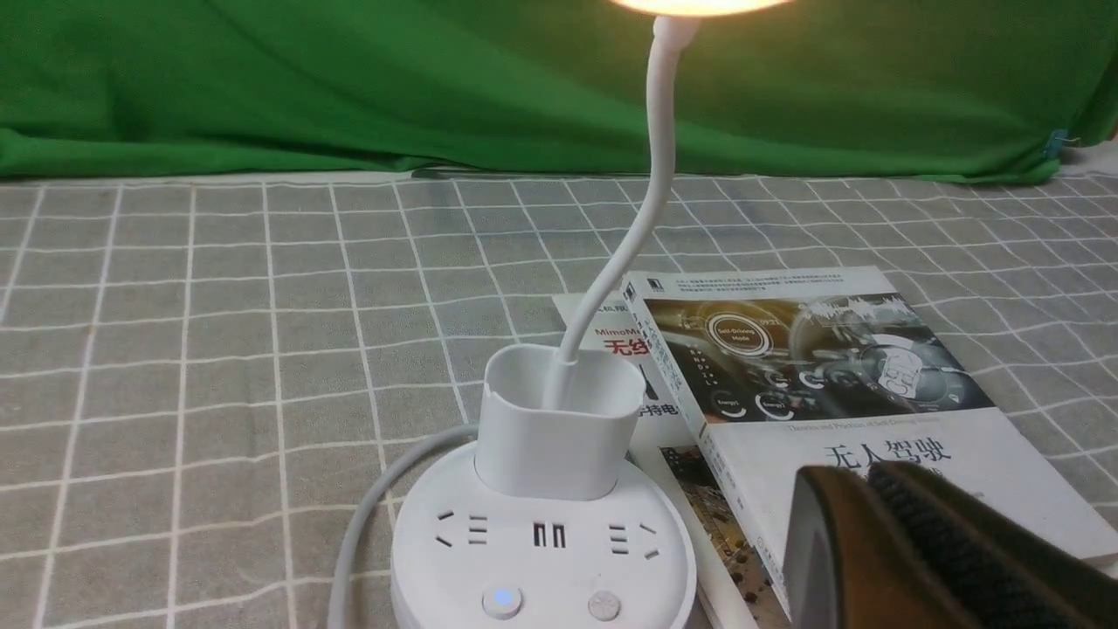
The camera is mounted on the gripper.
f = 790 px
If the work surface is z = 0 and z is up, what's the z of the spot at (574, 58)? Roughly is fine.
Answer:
Its height is 9 cm.
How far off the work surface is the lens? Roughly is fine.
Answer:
The camera is at 31 cm.
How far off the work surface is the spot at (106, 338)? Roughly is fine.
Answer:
Its height is 0 cm.
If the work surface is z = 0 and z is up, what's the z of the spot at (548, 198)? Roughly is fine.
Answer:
Its height is 0 cm.
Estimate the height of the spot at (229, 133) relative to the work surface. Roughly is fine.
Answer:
It's 2 cm up.
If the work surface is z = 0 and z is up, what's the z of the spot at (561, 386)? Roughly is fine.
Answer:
It's 7 cm up.
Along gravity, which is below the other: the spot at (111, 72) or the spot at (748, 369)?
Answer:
The spot at (748, 369) is lower.
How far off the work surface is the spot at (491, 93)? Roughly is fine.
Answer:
It's 7 cm up.
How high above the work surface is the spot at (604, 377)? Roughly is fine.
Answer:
Its height is 8 cm.
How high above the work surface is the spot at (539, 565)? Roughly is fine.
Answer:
Its height is 3 cm.
